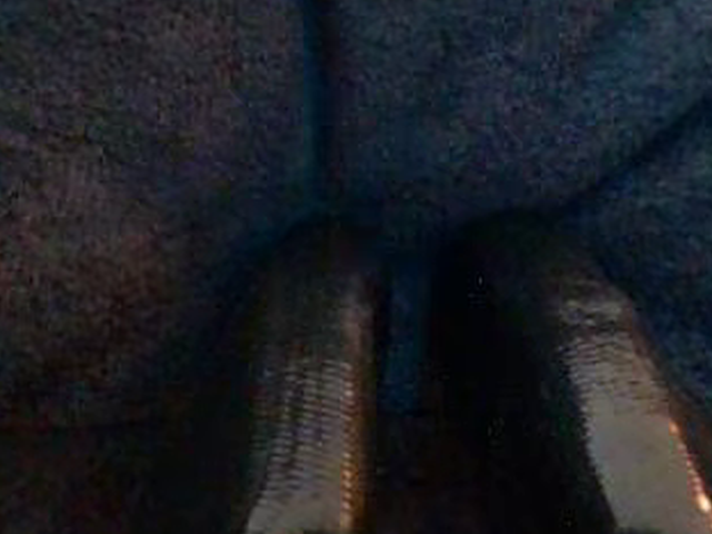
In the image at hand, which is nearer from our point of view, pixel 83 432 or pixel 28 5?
pixel 28 5

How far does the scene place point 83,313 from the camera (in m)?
0.09

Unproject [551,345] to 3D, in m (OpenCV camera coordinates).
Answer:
(0.015, 0.006, 0.071)

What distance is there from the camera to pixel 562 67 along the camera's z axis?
0.301 feet

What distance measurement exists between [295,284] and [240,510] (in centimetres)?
2.6

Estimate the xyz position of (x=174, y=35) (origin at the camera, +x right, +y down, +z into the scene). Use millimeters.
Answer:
(-16, -21, 80)

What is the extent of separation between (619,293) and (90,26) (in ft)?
0.17

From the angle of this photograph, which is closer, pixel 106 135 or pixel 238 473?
pixel 238 473

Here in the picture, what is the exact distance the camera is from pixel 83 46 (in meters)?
0.08

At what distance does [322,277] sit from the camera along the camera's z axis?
8.3 centimetres

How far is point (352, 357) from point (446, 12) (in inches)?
1.42

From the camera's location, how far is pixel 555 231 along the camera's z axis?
92mm

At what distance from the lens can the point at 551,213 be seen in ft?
0.32

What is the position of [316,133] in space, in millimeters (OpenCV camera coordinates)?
(-4, -13, 90)

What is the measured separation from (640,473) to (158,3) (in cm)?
5.4

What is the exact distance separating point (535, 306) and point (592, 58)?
1.17 inches

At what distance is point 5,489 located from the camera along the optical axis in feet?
0.33

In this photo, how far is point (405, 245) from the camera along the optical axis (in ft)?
0.32

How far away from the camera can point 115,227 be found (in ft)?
0.28
